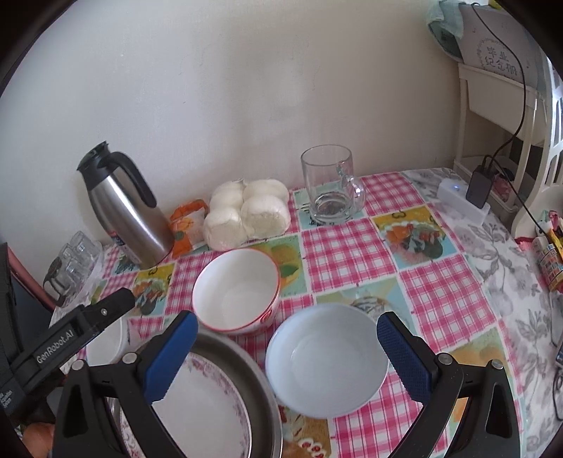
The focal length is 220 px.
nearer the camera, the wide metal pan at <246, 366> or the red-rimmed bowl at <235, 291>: The wide metal pan
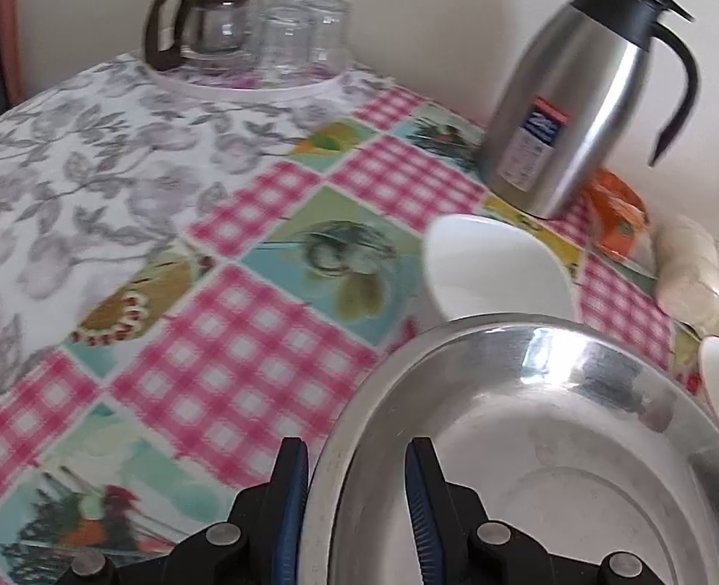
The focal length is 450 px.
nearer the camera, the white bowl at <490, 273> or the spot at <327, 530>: The spot at <327, 530>
